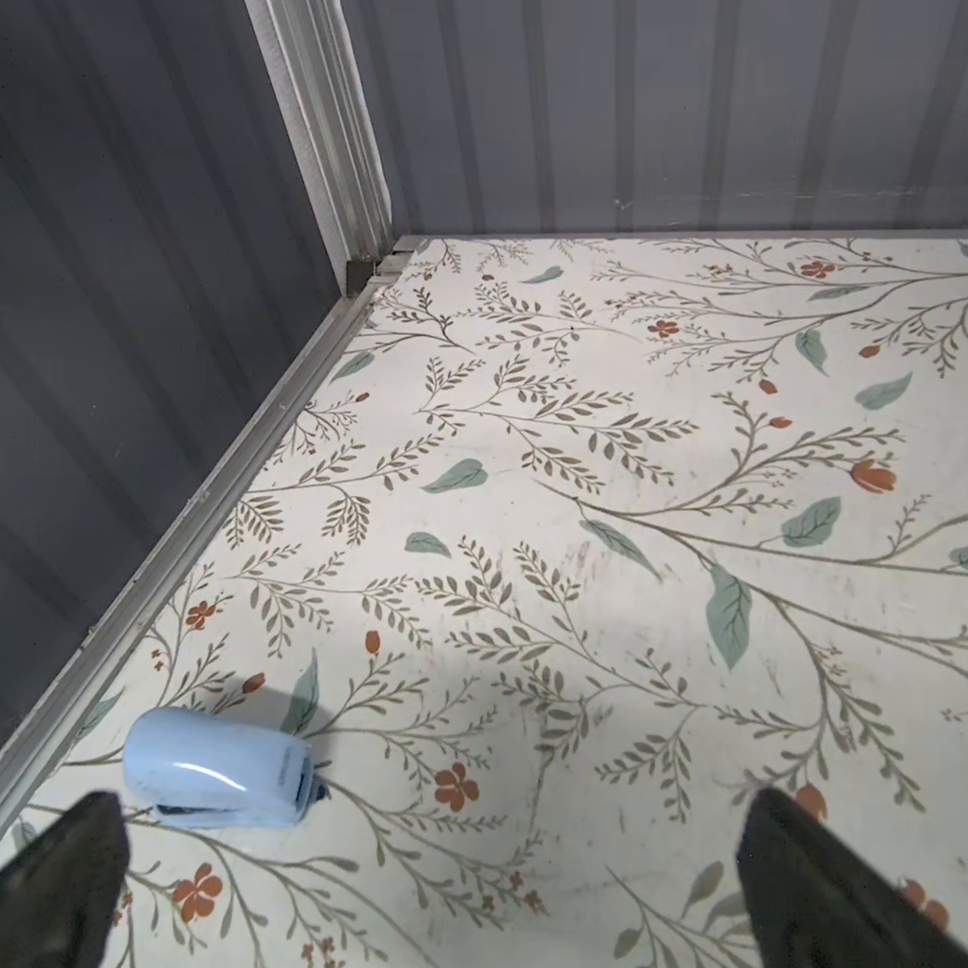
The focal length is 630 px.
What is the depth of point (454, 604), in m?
0.258
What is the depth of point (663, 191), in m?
0.424
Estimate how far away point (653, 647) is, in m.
0.228
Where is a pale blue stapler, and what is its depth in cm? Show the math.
Location: (212, 773)
Edges: (122, 753), (321, 799)
Span in the image = √((321 − 122)² + (799 − 753)²) = 204 px
Real span ≈ 6.8 cm
Depth = focal length × real span ÷ span in the image = 630 × 6.8 ÷ 204 = 21.0 cm
